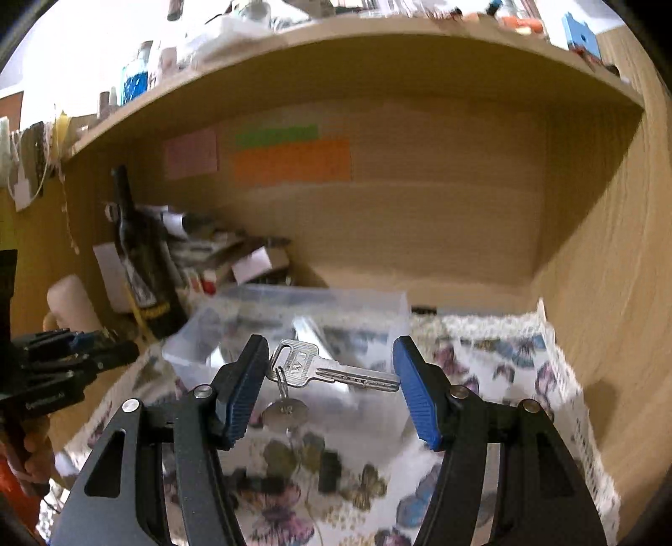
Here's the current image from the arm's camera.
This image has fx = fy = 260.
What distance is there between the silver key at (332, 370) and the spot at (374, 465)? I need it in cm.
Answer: About 15.7 cm.
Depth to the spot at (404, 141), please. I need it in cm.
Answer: 31.6 cm or so.
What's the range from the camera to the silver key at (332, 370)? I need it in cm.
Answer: I'd estimate 11.2 cm.
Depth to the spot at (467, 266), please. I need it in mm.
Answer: Approximately 377 mm.
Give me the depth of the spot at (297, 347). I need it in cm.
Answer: Looks like 11.7 cm.
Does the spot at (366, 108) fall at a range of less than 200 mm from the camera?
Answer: no
